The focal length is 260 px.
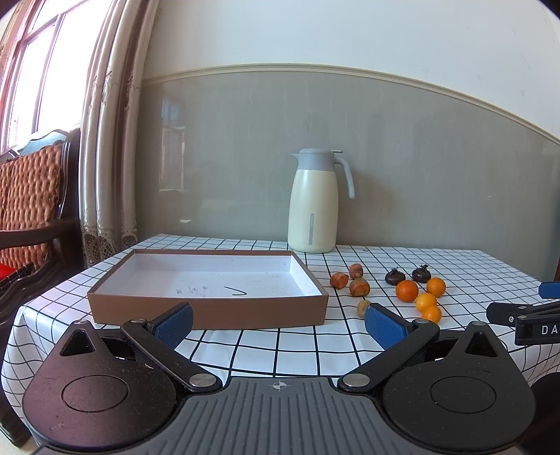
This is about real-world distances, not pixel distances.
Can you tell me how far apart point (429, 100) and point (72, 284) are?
1.104 m

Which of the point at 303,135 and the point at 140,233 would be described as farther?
the point at 140,233

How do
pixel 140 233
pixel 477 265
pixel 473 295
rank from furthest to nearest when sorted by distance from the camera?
pixel 140 233 > pixel 477 265 > pixel 473 295

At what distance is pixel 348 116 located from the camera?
723 mm

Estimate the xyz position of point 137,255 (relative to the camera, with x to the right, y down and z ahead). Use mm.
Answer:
(-289, 28, 475)

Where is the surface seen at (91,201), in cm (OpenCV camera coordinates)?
(-59.2, -12.6, 66.5)

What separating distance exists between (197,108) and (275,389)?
2.859ft

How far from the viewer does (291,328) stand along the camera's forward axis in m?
0.336

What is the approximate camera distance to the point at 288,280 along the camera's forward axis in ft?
1.638

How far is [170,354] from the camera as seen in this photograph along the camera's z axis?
0.071 metres

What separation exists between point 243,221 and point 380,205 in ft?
1.428

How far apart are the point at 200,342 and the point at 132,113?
2.489 ft

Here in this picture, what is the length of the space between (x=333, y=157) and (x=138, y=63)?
0.718 m

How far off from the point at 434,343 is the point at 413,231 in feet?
2.637

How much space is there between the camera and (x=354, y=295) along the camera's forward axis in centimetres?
43.6

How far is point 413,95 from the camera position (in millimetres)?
687

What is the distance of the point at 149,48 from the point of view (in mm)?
698

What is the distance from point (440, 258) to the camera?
66.9cm

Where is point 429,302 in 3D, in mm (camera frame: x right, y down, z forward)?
(237, 96, 358)

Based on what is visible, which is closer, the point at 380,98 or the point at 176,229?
the point at 380,98

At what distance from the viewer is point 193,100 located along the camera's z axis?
737 mm

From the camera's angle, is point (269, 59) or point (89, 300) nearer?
point (89, 300)

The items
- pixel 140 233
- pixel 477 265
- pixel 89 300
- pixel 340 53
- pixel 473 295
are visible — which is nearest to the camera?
pixel 89 300
